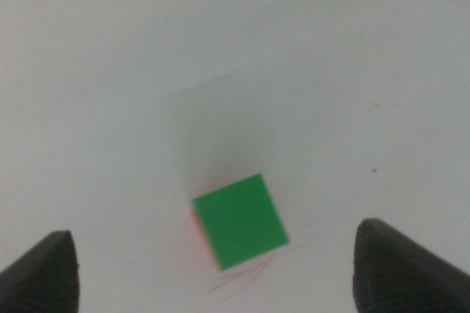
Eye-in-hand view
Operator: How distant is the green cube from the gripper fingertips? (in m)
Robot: 0.168 m
